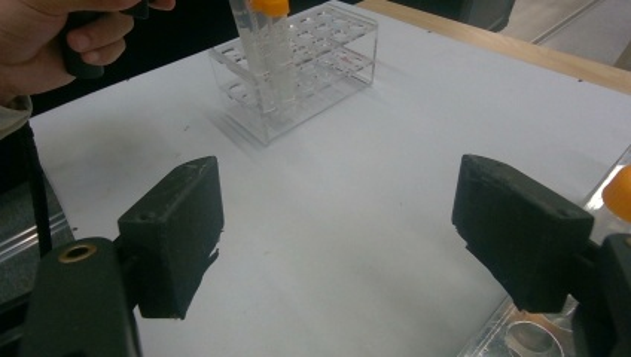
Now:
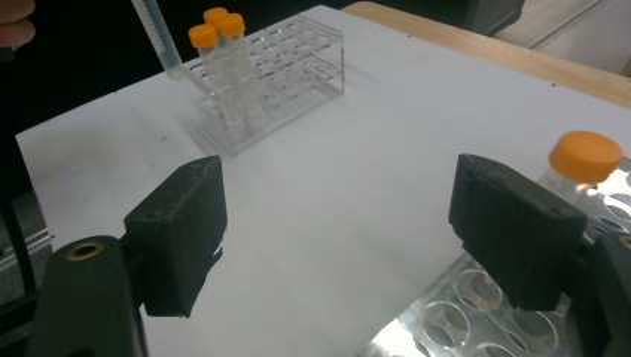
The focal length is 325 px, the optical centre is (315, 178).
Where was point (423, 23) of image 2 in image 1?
[437, 20]
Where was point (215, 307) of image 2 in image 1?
[266, 301]
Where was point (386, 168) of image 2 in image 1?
[426, 159]
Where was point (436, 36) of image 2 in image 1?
[453, 33]
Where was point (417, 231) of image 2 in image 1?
hidden
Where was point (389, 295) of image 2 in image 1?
[450, 285]
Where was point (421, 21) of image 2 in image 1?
[436, 19]
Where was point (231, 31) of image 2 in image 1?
[275, 12]
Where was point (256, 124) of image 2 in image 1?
[288, 113]
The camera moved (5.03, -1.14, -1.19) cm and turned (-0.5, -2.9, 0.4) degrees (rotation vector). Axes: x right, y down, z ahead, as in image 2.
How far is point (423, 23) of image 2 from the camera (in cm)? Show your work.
Match in image 1: (437, 20)
Lens distortion: small
Corrected for the turn = (437, 20) rotated by (0.5, 2.9, -0.4) degrees = (456, 12)
Shift in x = 456 - 423 = 33 px
Pixels from centre = 456 - 315 = 141 px
Depth = (focal length * move right - pixels from centre * move ahead) / shift = (325 * 5.03 - 141 * (-1.19)) / 33 = (1634.75 - (-167.79)) / 33 = 1802.54 / 33 = 54.6 cm
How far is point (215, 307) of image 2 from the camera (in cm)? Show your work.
Match in image 1: (266, 301)
Lens distortion: small
Corrected for the turn = (266, 301) rotated by (0.5, 2.9, -0.4) degrees = (284, 297)
Shift in x = 284 - 215 = 69 px
Pixels from centre = 284 - 315 = -31 px
Depth = (focal length * move right - pixels from centre * move ahead) / shift = (325 * 5.03 - (-31) * (-1.19)) / 69 = (1634.75 - 36.89) / 69 = 1597.86 / 69 = 23.2 cm
